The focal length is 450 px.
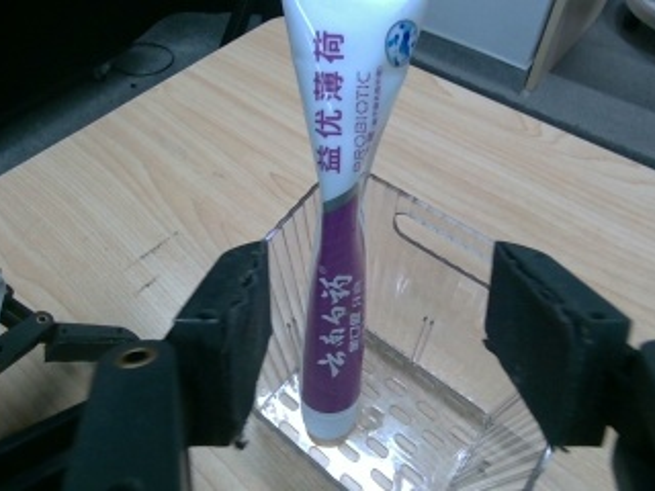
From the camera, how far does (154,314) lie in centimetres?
26.7

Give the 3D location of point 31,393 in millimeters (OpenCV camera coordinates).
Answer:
(-160, 80, 243)

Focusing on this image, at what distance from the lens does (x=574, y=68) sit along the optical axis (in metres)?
1.396

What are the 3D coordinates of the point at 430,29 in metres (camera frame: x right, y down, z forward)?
(0.339, -0.706, 1.436)

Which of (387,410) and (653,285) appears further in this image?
(653,285)

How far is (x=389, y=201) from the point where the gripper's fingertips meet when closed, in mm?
65

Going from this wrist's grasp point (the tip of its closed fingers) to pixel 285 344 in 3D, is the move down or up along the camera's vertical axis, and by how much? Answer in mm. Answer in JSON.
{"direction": "down", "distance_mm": 39}

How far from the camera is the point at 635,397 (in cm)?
6.4

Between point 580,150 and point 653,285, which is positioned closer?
point 653,285

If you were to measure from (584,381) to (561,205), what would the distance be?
0.271m

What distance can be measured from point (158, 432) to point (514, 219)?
29.0 centimetres

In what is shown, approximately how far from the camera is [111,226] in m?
0.309

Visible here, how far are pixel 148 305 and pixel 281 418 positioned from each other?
109 millimetres

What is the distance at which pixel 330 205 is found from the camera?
5.43 inches

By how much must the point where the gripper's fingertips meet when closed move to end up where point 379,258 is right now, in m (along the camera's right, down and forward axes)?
(0.011, -0.003, 0.087)

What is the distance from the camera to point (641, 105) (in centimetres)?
127.6

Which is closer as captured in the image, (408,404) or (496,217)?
(408,404)

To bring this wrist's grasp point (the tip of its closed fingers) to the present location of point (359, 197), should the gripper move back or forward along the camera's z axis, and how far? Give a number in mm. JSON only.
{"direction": "forward", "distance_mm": 31}

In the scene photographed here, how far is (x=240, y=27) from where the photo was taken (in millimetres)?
1360

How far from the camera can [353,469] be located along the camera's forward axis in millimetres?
213

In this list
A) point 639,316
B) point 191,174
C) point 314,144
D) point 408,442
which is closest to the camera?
point 314,144

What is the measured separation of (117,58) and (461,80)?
1201mm

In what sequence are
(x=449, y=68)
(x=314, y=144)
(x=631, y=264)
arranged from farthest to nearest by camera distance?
1. (x=449, y=68)
2. (x=631, y=264)
3. (x=314, y=144)

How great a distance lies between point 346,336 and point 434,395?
0.088m

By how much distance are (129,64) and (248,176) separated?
1.514 m

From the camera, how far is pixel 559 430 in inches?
2.85

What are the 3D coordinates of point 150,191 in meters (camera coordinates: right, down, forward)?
(-0.128, -0.039, 0.326)
